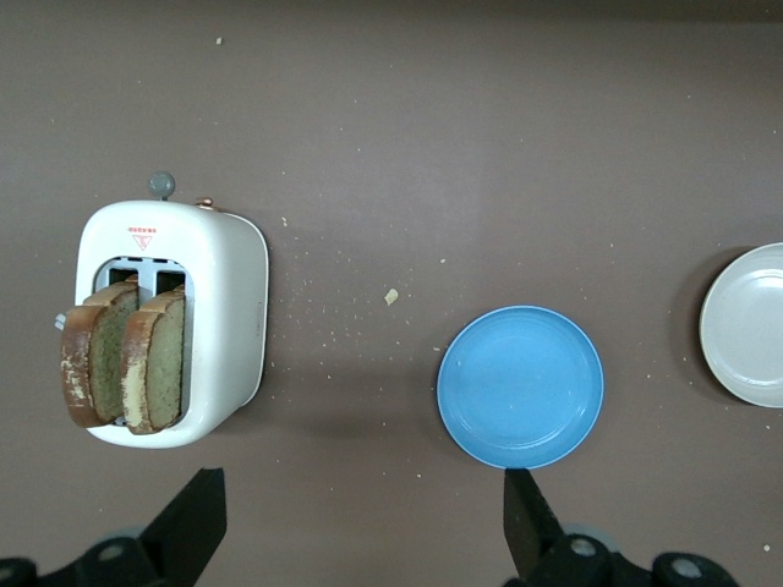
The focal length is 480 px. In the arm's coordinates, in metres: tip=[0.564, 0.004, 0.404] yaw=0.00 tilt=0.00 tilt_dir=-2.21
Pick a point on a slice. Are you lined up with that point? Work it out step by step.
Slice: pixel (93, 329)
Spot straight below the gripper: (388, 319)
Offset right in the picture ≈ -0.214 m
Offset up in the picture ≈ 0.026 m, ignoring height (the point only appears below the landing spot because of the viewpoint)
Picture right, in the arm's axes = (cos(yaw), sin(yaw)) = (cos(0.00), sin(0.00)) = (1.000, 0.000)
Picture up, in the arm's axes = (-sin(yaw), cos(yaw)) = (0.000, 1.000)
Move = offset right · picture right + offset up · picture up = -0.214 · (1.000, 0.000) + 0.026 · (0.000, 1.000) = (-0.214, 0.026) m
New position = tip + move = (0.564, 0.004) + (-0.214, 0.026) = (0.350, 0.030) m
Length of the move = √((-0.214)² + 0.026²) = 0.216 m
Lined up (within 0.02 m)? 0.216 ≥ 0.02, so no
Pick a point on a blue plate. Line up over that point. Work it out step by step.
Blue plate: pixel (520, 379)
Spot straight below the gripper: (388, 319)
Offset right in the picture ≈ 0.158 m
Offset up in the picture ≈ -0.077 m
Picture right, in the arm's axes = (cos(yaw), sin(yaw)) = (cos(0.00), sin(0.00)) = (1.000, 0.000)
Picture up, in the arm's axes = (-sin(yaw), cos(yaw)) = (0.000, 1.000)
Move = offset right · picture right + offset up · picture up = 0.158 · (1.000, 0.000) + (-0.077) · (0.000, 1.000) = (0.158, -0.077) m
New position = tip + move = (0.564, 0.004) + (0.158, -0.077) = (0.722, -0.073) m
Length of the move = √(0.158² + (-0.077)²) = 0.176 m
Lined up to begin with (within 0.02 m)? 0.176 ≥ 0.02, so no
